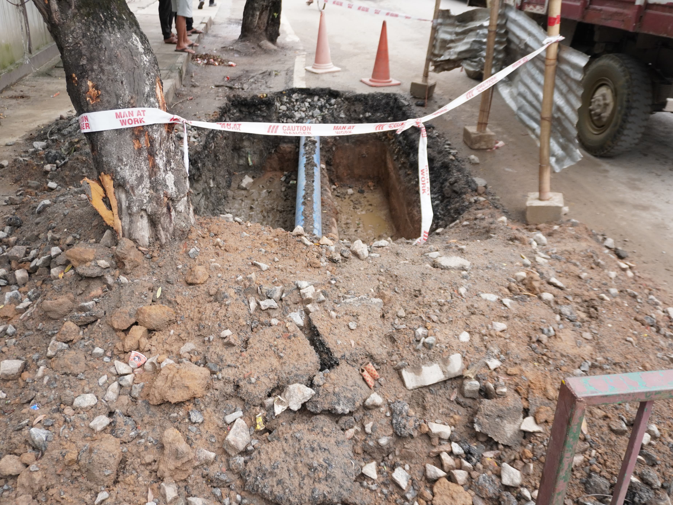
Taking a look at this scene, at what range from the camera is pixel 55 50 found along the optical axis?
793cm

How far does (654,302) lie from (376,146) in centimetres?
437

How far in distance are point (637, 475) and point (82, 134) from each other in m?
4.97

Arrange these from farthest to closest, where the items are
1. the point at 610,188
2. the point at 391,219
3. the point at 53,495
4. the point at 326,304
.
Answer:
the point at 391,219
the point at 610,188
the point at 326,304
the point at 53,495

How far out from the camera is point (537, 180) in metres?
4.59

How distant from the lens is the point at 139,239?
2.93 meters

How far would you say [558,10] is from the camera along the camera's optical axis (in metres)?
3.49

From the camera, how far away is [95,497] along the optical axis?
6.66ft

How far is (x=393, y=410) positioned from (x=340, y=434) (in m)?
0.27

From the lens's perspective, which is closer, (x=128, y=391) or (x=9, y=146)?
(x=128, y=391)

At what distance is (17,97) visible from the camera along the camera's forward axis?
6086 millimetres

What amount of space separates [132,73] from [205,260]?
1.10 m

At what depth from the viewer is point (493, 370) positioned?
2.43m

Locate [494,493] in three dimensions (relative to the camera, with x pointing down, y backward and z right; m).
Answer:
(0.99, -2.08, 0.64)

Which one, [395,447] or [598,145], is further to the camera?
[598,145]

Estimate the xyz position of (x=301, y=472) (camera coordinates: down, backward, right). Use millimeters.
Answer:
(923, -2110, -149)

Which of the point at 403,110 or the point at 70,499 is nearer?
the point at 70,499

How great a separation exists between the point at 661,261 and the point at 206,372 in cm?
314

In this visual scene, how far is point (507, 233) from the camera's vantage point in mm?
3725

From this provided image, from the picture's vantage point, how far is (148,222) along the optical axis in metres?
2.92

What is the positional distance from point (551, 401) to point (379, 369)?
2.60ft

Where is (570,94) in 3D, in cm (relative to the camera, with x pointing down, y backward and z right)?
(-119, -387, 177)

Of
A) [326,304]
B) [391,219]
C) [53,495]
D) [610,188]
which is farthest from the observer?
[391,219]
